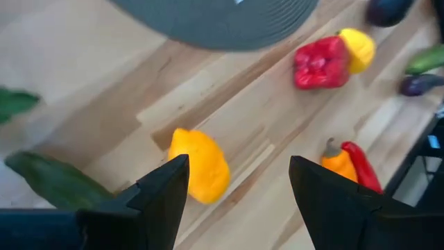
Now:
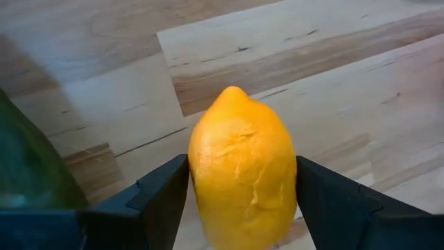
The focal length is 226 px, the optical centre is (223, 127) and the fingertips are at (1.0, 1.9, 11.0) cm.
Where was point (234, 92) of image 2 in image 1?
[179, 131]
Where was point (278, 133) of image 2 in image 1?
[209, 145]
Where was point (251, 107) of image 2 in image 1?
[191, 136]
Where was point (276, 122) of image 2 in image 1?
[207, 139]
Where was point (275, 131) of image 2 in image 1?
[208, 145]
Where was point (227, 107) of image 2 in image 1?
[179, 140]
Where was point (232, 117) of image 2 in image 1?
[184, 144]
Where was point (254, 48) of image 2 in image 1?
[187, 104]
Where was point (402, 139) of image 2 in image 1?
[281, 120]
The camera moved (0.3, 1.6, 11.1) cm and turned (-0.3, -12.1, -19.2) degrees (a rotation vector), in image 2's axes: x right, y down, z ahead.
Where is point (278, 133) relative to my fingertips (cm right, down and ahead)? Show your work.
In image 1: (209, 145)
Lens distortion: small
Without the rotation = (209, 145) rotated by (0.3, 12.1, 19.2) degrees = (251, 146)
Shift in x = 251 - 278 = -27 px
Pixels from centre = 251 - 223 = 28 px
Depth = (focal length × move right - pixels from centre × move ahead) / shift = (226 × 0.3 - 28 × 11.1) / (-27) = (67.8 - 310.8) / (-27) = -243 / (-27) = 9.0 cm
Right of the camera = (x - centre x) × depth / focal length = (278 - 223) × 9.0 / 226 = 2.2 cm
Down from the camera = (y - centre y) × depth / focal length = (133 - 127) × 9.0 / 226 = 0.2 cm
Offset = (right, down, depth) - fingertips = (2.2, 0.2, 9.0) - (1.0, 1.9, 11.0) = (1.2, -1.7, -2.0) cm
Between the fingers? no
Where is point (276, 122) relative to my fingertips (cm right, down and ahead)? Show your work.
In image 1: (207, 139)
Lens distortion: small
Without the rotation = (207, 139) rotated by (0.3, 12.1, 19.2) degrees = (251, 140)
Shift in x = 251 - 276 = -25 px
Pixels from centre = 251 - 223 = 28 px
Depth = (focal length × move right - pixels from centre × move ahead) / shift = (226 × 0.3 - 28 × 11.1) / (-25) = (67.8 - 310.8) / (-25) = -243 / (-25) = 9.7 cm
Right of the camera = (x - centre x) × depth / focal length = (276 - 223) × 9.7 / 226 = 2.3 cm
Down from the camera = (y - centre y) × depth / focal length = (122 - 127) × 9.7 / 226 = -0.2 cm
Offset = (right, down, depth) - fingertips = (2.3, -0.2, 9.7) - (1.0, 1.9, 11.0) = (1.3, -2.1, -1.3) cm
Between the fingers? no
